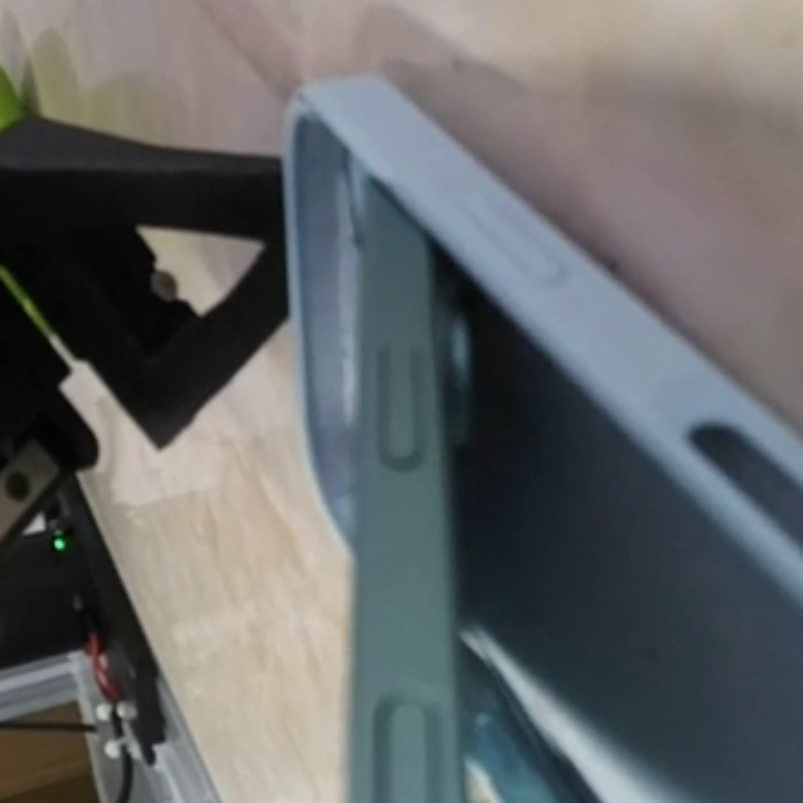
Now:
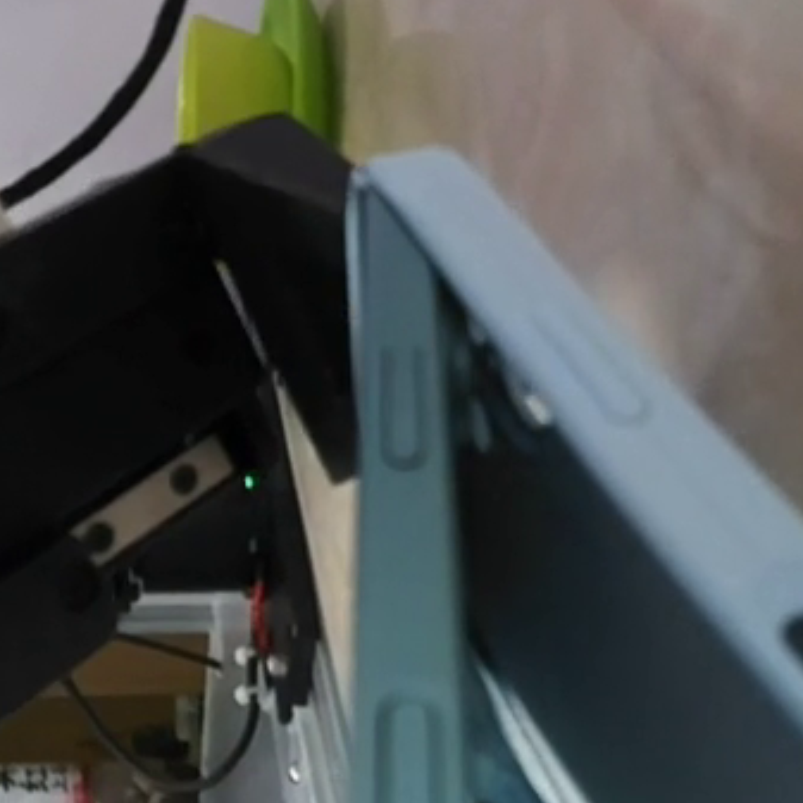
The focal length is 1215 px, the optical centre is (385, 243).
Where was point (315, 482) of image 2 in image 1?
[114, 527]
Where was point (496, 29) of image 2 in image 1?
[142, 68]
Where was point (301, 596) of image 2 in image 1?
[131, 640]
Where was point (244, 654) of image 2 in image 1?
[104, 710]
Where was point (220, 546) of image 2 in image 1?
[44, 611]
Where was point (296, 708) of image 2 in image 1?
[156, 747]
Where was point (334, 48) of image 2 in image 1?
[33, 111]
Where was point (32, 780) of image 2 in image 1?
out of view
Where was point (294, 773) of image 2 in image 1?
out of view
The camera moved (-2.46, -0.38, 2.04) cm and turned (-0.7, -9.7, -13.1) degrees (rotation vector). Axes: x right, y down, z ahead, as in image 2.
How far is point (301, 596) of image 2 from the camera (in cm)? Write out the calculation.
Same point in image 1: (131, 640)
Lens distortion: too large to triangulate
Depth by eye ~ 49.8 cm
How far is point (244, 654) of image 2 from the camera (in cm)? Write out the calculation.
Same point in image 1: (104, 710)
Lens distortion: too large to triangulate
Depth by eye ~ 62.5 cm
